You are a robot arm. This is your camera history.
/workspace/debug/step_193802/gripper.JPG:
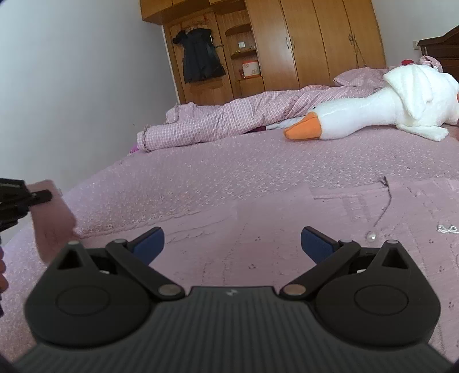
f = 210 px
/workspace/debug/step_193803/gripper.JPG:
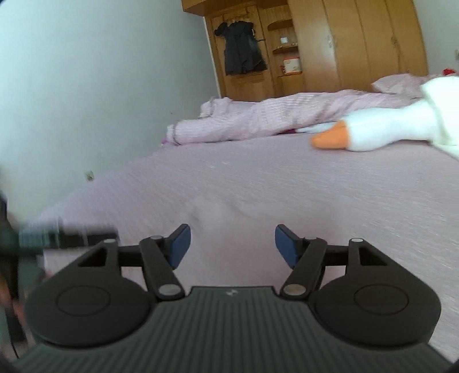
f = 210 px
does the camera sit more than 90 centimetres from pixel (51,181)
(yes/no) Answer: yes
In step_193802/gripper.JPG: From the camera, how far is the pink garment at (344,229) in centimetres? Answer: 26.1 centimetres
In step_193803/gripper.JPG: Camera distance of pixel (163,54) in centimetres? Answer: 209.7 centimetres
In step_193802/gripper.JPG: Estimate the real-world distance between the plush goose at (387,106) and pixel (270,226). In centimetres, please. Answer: 65.5 centimetres
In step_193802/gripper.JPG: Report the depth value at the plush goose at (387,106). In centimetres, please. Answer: 58.2 centimetres
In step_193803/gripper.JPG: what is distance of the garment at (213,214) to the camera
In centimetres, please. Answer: 41.2 centimetres
